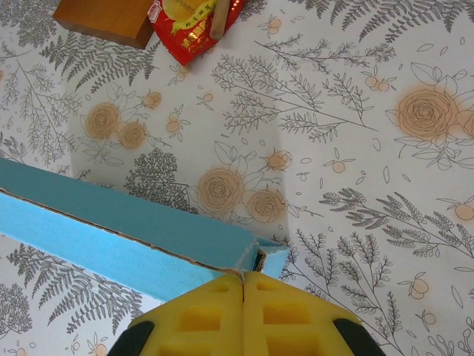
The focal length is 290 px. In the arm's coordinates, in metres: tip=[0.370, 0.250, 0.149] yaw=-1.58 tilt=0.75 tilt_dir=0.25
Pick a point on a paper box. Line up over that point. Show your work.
Paper box: pixel (111, 237)
Going straight down, the gripper lands at: (282, 271)
Gap right in the picture ≈ -0.045 m
Gap up in the picture ≈ 0.017 m
Picture right, in the arm's axes = (cos(yaw), sin(yaw)) = (cos(-1.58), sin(-1.58)) = (-0.009, -1.000)
Picture up, in the arm's axes = (-sin(yaw), cos(yaw)) = (1.000, -0.009)
Move = gap right × picture right + gap up × picture up = -0.045 × (-0.009, -1.000) + 0.017 × (1.000, -0.009) = (0.017, 0.045) m
Goal = tip + move = (0.370, 0.250) + (0.017, 0.045) = (0.387, 0.295) m
Length of the move = √(0.017² + 0.045²) = 0.048 m
Already lined up (within 0.02 m)? 0.048 ≥ 0.02, so no
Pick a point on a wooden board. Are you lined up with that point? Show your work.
Wooden board: pixel (104, 18)
Going straight down, the gripper lands at: (282, 271)
Gap right in the picture ≈ -0.167 m
Gap up in the picture ≈ 0.254 m
Picture right, in the arm's axes = (cos(yaw), sin(yaw)) = (cos(-1.58), sin(-1.58)) = (-0.009, -1.000)
Picture up, in the arm's axes = (-sin(yaw), cos(yaw)) = (1.000, -0.009)
Move = gap right × picture right + gap up × picture up = -0.167 × (-0.009, -1.000) + 0.254 × (1.000, -0.009) = (0.256, 0.165) m
Goal = tip + move = (0.370, 0.250) + (0.256, 0.165) = (0.626, 0.415) m
Length of the move = √(0.256² + 0.165²) = 0.305 m
Lined up (within 0.02 m)? 0.305 ≥ 0.02, so no
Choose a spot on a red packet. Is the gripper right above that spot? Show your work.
Red packet: pixel (189, 22)
Going straight down, the gripper lands at: (282, 271)
Gap right in the picture ≈ -0.069 m
Gap up in the picture ≈ 0.221 m
Picture right, in the arm's axes = (cos(yaw), sin(yaw)) = (cos(-1.58), sin(-1.58)) = (-0.009, -1.000)
Picture up, in the arm's axes = (-sin(yaw), cos(yaw)) = (1.000, -0.009)
Move = gap right × picture right + gap up × picture up = -0.069 × (-0.009, -1.000) + 0.221 × (1.000, -0.009) = (0.222, 0.067) m
Goal = tip + move = (0.370, 0.250) + (0.222, 0.067) = (0.592, 0.317) m
Length of the move = √(0.222² + 0.067²) = 0.232 m
Lined up (within 0.02 m)? 0.232 ≥ 0.02, so no
